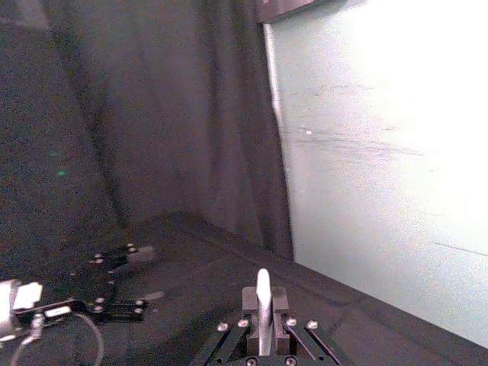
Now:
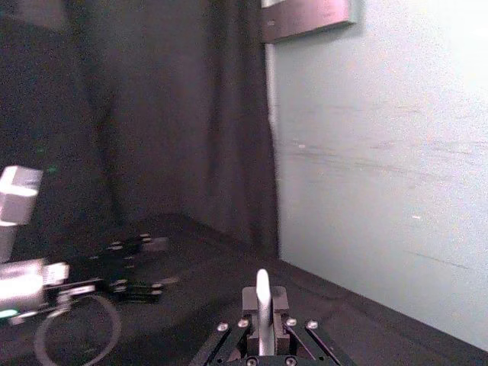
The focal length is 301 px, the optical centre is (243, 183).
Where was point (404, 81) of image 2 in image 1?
[417, 51]
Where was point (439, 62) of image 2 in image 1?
[459, 24]
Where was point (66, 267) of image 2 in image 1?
[39, 288]
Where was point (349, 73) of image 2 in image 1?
[355, 48]
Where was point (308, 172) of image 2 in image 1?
[317, 160]
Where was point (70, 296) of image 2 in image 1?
[43, 319]
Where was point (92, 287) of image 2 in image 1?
[68, 308]
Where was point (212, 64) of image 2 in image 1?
[206, 52]
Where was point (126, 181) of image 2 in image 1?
[126, 182]
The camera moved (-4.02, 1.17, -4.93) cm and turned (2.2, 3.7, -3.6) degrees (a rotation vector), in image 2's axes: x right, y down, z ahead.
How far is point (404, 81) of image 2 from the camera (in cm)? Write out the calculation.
Same point in image 1: (417, 51)
Lens distortion: small
With the camera's turn undone = (417, 51) rotated by (-2.2, -3.7, 3.6) degrees = (397, 79)
Disparity in x = 397 - 404 = -7 px, too small to triangulate
Estimated depth ≈ 64.3 cm
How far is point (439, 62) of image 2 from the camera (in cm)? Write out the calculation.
Same point in image 1: (459, 24)
Lens distortion: small
With the camera's turn undone = (459, 24) rotated by (-2.2, -3.7, 3.6) degrees = (436, 57)
Disparity in y = 57 - 62 = -5 px, too small to triangulate
Estimated depth ≈ 59.0 cm
